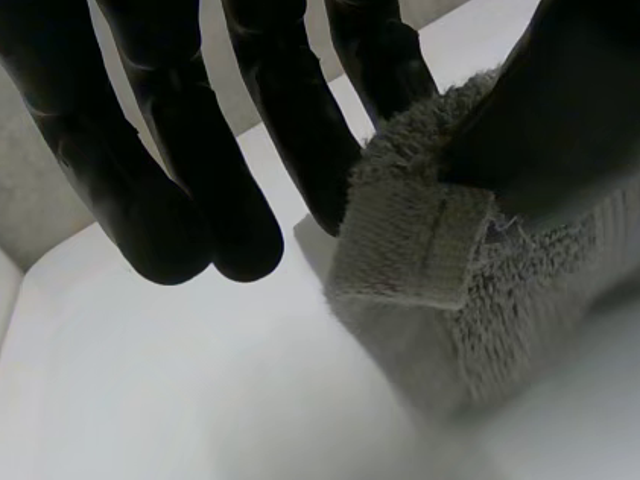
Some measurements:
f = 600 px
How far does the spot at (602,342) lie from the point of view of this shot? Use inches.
9.3 in
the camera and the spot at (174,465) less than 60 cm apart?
yes
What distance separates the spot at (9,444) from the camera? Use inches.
15.6 in
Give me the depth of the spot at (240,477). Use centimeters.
27.0 cm
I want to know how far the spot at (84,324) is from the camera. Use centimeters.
48.7 cm
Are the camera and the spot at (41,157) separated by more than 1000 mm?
no
